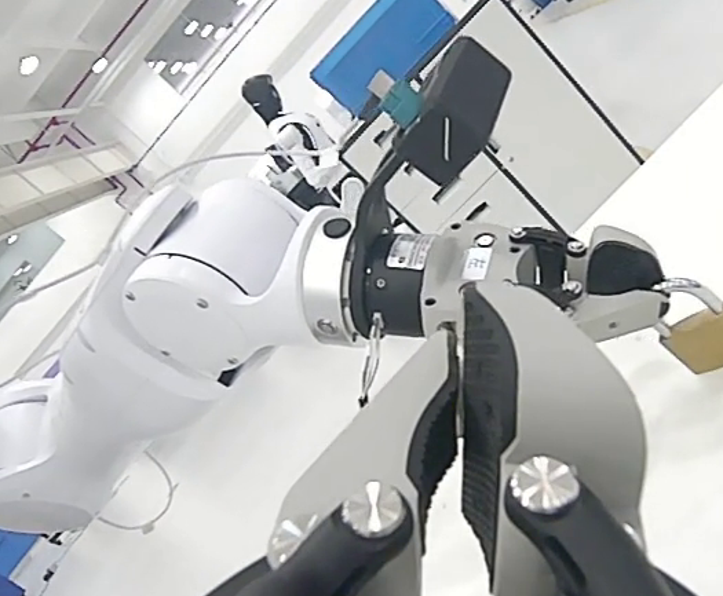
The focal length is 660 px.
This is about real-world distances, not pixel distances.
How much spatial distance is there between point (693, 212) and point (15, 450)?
0.517 m

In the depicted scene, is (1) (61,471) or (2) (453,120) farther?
(1) (61,471)

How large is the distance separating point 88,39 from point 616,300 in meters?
7.012

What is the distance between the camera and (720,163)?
0.480 m

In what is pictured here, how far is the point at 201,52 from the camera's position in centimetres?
634.4

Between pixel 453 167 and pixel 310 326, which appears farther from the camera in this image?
pixel 310 326

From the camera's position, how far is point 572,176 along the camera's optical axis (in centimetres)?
230.2

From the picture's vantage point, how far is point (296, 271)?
0.347 m

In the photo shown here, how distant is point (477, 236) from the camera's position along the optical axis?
355mm

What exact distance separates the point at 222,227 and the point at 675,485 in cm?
27.5

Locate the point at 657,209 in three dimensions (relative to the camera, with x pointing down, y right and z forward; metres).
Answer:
(-0.074, 0.245, 0.518)

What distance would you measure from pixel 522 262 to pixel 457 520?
0.718 ft

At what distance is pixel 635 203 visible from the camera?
564 millimetres

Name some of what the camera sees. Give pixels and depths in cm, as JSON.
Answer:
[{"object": "padlock", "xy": [716, 335], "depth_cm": 31.9}]

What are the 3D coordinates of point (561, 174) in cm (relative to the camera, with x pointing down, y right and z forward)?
(-44.6, 72.7, 229.9)

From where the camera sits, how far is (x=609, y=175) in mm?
2292

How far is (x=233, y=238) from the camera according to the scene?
0.370 meters
